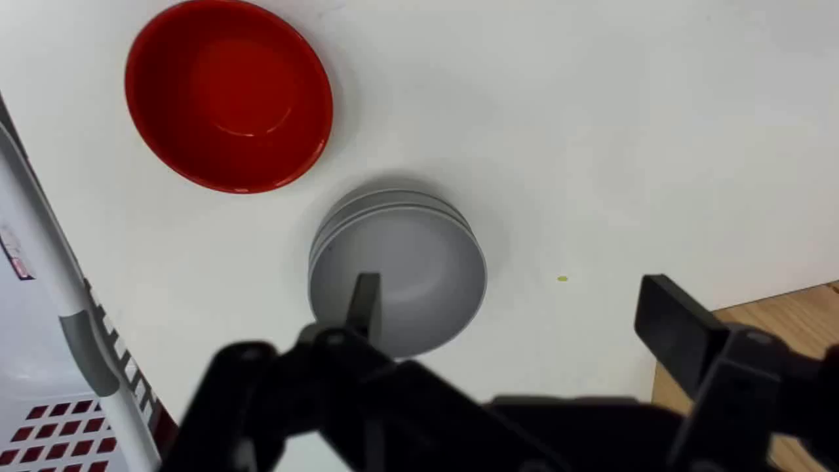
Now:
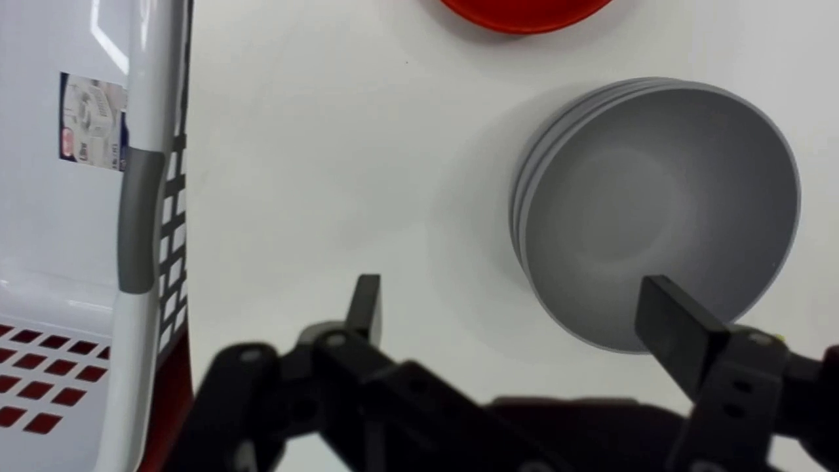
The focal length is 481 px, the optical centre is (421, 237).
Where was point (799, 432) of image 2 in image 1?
on the gripper
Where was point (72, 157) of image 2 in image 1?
[30, 277]
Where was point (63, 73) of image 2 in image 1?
out of view
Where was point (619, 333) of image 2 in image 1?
[411, 342]
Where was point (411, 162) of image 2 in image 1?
[254, 259]
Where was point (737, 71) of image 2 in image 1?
[450, 140]
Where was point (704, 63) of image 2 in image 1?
[424, 142]
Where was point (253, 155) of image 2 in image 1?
[146, 287]
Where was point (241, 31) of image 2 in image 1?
[99, 220]
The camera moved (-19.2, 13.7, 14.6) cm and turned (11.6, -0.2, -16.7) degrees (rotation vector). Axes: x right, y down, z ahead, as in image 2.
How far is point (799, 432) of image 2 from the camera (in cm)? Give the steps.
Match in image 1: it moves with the camera, so can't triangulate
Depth ≈ 11.6 cm
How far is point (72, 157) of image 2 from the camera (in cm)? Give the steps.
Match in image 1: (30, 277)
Lens distortion: small
Corrected for the turn = (30, 277) rotated by (-11.6, 0.2, 16.7) degrees = (18, 259)
Parallax in y = 259 − 157 = 102 px
Pixels from centre = 259 − 237 = 22 px
Depth = (focal length × move down − pixels from centre × move ahead) / parallax = (481 × 13.7 − 22 × 14.6) / 102 = (6589.7 − 321.2) / 102 = 6268.5 / 102 = 61.5 cm
